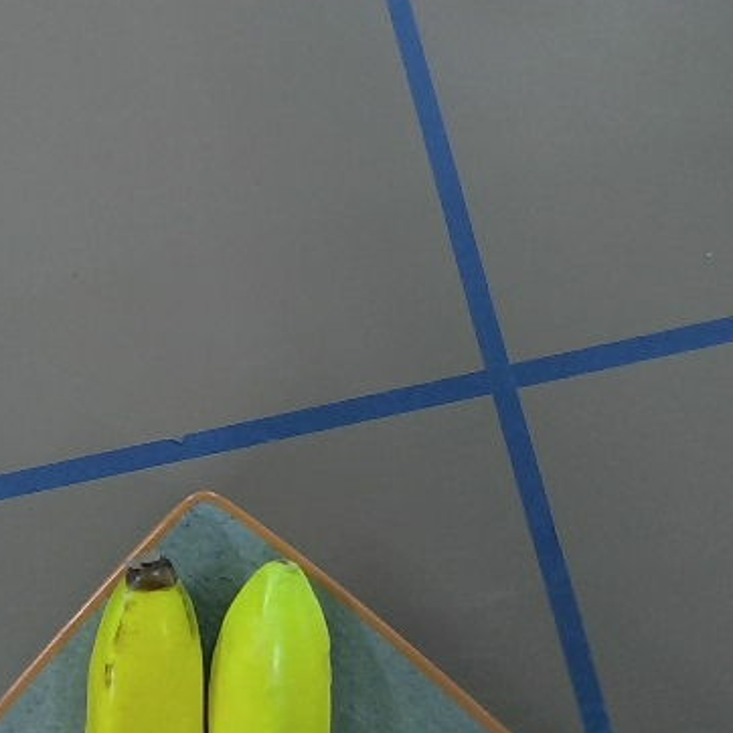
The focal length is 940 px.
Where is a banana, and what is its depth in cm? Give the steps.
Position in the image: (268, 685)
Edge pixels: (211, 673), (329, 673)
Apparent span = 329 − 211 = 118 px
True span ≈ 3.8 cm
Distance = focal length × true span / apparent span = 940 × 3.8 / 118 = 30.3 cm
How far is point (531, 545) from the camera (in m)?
0.37
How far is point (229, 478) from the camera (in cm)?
38.6
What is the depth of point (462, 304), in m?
0.40
